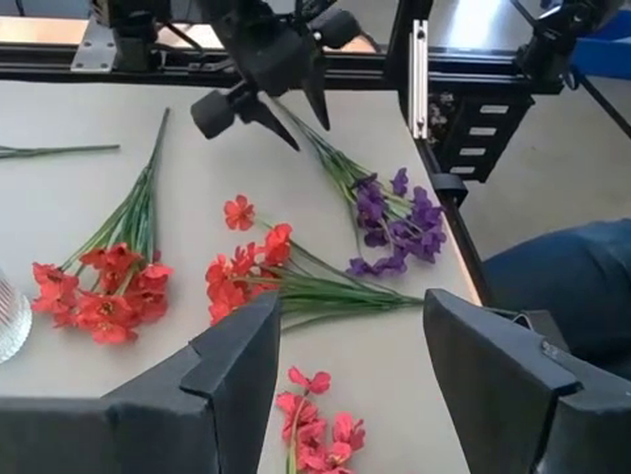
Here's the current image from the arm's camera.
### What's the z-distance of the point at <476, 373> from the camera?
7.8 cm

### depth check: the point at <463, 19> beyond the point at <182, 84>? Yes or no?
yes

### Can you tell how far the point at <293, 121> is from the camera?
56.5 cm

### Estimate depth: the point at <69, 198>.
44.2 cm

